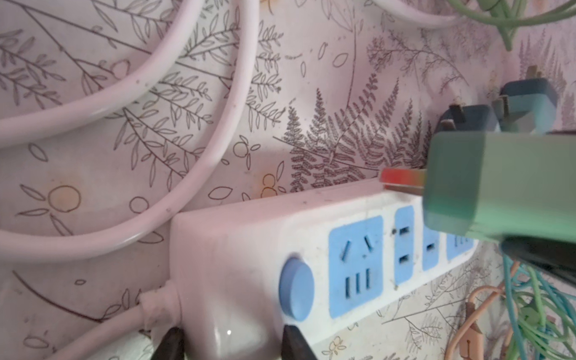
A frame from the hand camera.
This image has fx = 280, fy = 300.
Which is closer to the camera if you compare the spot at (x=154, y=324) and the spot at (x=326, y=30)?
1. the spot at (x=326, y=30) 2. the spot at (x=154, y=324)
2
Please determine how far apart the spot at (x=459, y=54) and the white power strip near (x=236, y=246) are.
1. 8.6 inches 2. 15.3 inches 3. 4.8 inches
1
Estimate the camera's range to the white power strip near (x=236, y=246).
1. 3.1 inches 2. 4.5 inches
1
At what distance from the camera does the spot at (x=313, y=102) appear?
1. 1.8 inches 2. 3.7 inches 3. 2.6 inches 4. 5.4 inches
4
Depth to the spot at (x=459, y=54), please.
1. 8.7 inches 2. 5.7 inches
1
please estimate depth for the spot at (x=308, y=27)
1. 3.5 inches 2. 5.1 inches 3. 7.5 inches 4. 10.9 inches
2
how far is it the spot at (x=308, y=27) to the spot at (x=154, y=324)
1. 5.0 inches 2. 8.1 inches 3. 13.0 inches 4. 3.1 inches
1
